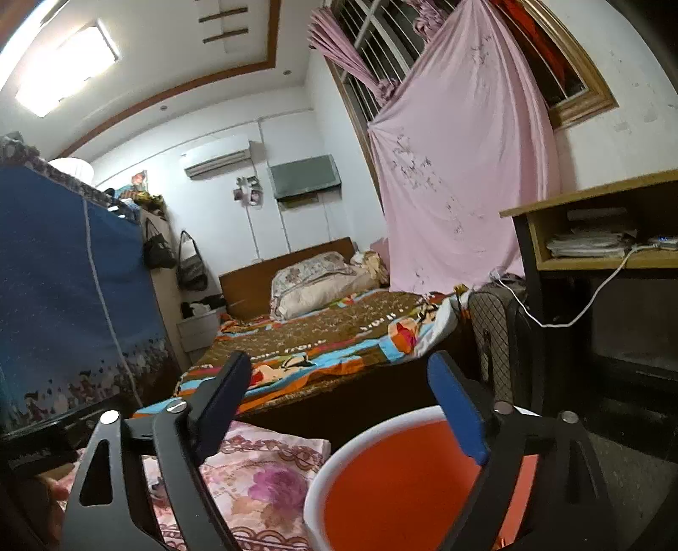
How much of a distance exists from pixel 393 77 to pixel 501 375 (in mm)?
1646

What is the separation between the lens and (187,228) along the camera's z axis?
242.2 centimetres

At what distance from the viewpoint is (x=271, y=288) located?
2.499 meters

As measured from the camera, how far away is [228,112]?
2472 mm

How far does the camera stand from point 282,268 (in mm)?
2539

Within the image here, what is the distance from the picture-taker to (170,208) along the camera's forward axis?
93.37 inches

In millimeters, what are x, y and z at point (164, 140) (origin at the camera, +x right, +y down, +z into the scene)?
(-2100, -1738, 2316)

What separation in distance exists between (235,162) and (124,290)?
1899 mm

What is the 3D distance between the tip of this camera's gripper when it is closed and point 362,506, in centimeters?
24.7

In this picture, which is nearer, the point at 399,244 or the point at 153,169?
the point at 399,244

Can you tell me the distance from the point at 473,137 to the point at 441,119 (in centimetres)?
22.7

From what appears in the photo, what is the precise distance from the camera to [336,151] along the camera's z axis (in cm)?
248.4

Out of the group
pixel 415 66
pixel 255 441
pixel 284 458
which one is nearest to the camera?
pixel 284 458

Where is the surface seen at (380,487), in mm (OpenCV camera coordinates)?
(56, 259, 253)

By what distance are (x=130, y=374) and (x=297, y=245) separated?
200.1 centimetres

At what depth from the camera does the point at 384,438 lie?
291mm

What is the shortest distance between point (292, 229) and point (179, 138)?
6.162 ft

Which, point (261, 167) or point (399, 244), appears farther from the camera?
point (261, 167)

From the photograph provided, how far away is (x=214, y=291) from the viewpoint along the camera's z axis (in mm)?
2483

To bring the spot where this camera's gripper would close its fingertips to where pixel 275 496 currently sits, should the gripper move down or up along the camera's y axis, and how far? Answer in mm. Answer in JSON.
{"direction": "down", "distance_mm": 162}

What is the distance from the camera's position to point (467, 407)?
0.080 meters

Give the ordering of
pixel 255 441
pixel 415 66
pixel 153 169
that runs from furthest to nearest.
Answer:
pixel 153 169
pixel 415 66
pixel 255 441

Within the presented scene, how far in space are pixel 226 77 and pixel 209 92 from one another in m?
0.299

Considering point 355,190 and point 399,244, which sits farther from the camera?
point 355,190

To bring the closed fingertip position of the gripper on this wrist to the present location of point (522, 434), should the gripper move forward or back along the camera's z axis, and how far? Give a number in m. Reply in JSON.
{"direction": "back", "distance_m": 0.070}

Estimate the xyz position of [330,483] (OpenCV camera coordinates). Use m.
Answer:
(-0.006, 0.223, 0.227)

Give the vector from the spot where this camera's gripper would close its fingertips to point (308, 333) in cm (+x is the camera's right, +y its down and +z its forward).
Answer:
(-15.0, 23.1, 124.0)
